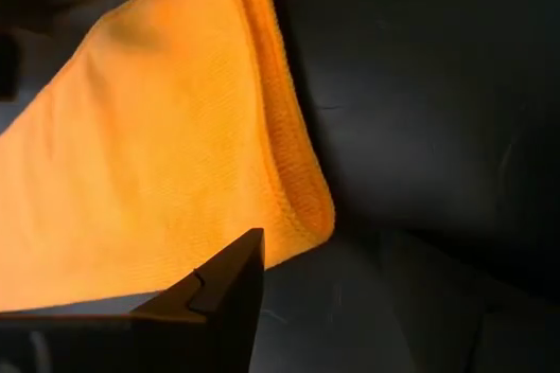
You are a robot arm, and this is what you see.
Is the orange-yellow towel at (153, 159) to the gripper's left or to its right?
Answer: left
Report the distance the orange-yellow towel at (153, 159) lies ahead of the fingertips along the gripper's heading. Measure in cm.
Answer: 7.2 cm
